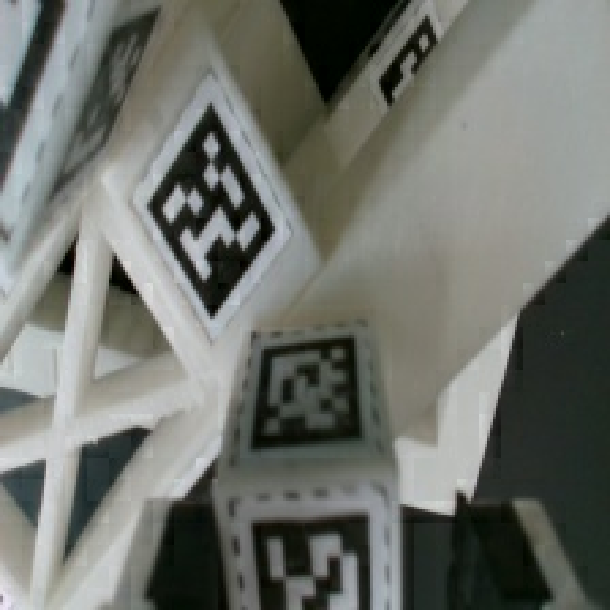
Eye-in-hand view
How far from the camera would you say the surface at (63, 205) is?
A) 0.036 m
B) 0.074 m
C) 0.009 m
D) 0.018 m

B

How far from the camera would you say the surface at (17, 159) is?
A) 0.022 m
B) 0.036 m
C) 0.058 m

C

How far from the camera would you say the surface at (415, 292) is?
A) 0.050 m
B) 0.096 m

B

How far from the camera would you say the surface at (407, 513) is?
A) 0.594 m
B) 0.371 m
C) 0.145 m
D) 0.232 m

D

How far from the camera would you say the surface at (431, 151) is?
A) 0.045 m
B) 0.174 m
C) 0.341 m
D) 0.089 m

D

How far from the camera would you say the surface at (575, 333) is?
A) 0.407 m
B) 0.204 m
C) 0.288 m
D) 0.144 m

B

